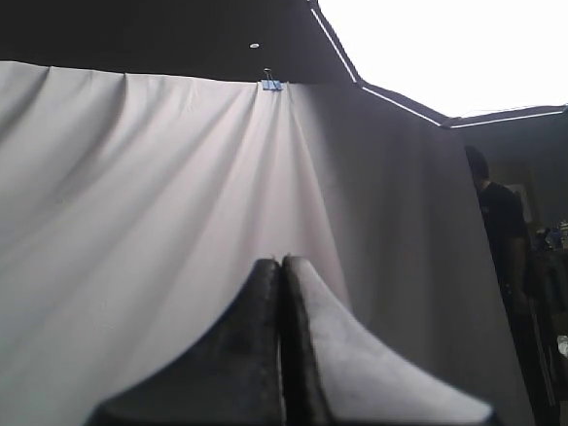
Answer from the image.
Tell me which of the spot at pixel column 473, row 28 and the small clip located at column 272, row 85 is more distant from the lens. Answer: small clip located at column 272, row 85
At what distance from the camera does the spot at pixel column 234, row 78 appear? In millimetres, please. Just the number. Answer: 1061
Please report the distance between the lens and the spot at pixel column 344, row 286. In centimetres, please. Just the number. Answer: 106.5
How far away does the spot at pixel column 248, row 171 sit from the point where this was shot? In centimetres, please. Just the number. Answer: 101.3
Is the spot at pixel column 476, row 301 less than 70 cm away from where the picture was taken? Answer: Nope.
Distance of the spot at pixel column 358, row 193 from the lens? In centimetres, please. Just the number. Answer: 113.4
